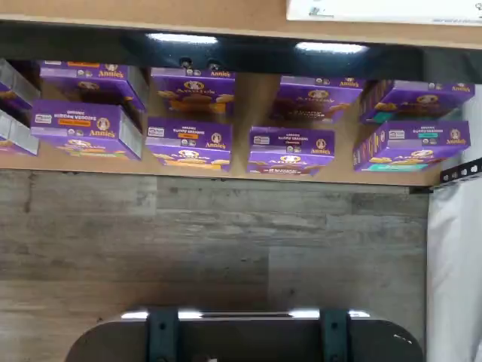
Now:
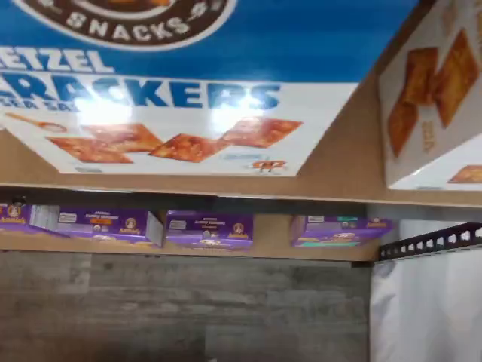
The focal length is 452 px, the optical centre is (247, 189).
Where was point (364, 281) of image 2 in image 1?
[421, 207]
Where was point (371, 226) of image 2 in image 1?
[451, 143]
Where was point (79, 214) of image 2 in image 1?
[167, 129]
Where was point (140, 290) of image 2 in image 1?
[205, 213]
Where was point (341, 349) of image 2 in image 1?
[398, 270]
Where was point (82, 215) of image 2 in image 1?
[170, 129]
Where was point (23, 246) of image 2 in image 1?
[95, 168]
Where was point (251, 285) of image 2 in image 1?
[311, 209]
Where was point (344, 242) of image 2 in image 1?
[414, 164]
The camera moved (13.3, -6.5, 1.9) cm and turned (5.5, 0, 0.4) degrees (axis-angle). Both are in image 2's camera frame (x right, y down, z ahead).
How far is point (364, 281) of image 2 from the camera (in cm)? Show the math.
In image 1: (421, 207)
Lens distortion: small
With the camera's turn undone = (421, 207) rotated by (-5.5, 0, -0.4) degrees = (423, 250)
Disparity in x = 423 − 364 = 59 px
Pixels from centre = 423 − 247 = 176 px
Depth = (focal length × move right − pixels from centre × move ahead) / disparity = (452 × 13.3 − 176 × 1.9) / 59 = (6011.6 − 334.4) / 59 = 5677.2 / 59 = 96.2 cm
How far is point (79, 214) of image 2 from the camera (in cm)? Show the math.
In image 1: (167, 129)
Lens distortion: small
With the camera's turn undone = (167, 129) rotated by (-5.5, 0, -0.4) degrees = (167, 173)
Disparity in x = 167 − 79 = 88 px
Pixels from centre = 167 − 247 = -80 px
Depth = (focal length × move right − pixels from centre × move ahead) / disparity = (452 × 13.3 − (-80) × 1.9) / 88 = (6011.6 − (-152)) / 88 = 6163.6 / 88 = 70.0 cm
